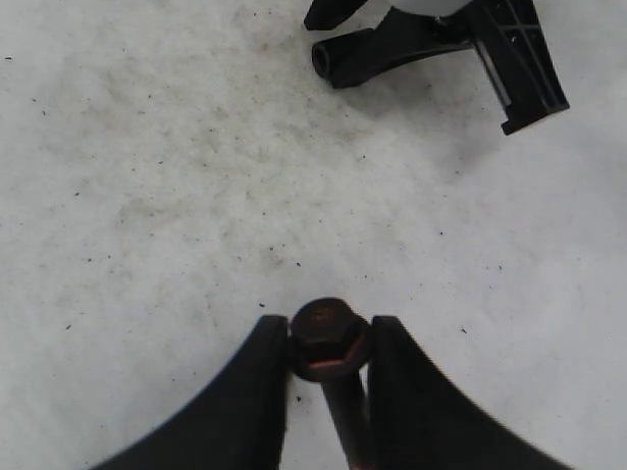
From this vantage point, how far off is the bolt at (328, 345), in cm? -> 10.8 centimeters, roughly.
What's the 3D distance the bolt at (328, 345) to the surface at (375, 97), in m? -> Around 0.185 meters, point to point.
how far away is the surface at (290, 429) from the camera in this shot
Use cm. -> The depth is 19.2 centimeters.
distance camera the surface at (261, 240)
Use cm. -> Roughly 21.8 centimeters.
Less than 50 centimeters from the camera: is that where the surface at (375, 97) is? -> Yes
